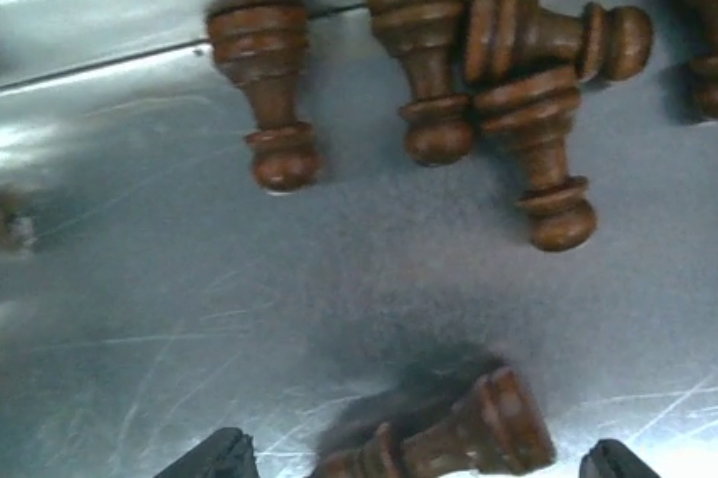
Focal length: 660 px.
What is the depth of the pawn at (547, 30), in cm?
9.7
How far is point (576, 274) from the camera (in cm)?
11.1
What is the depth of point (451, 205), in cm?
11.2
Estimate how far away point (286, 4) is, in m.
0.096
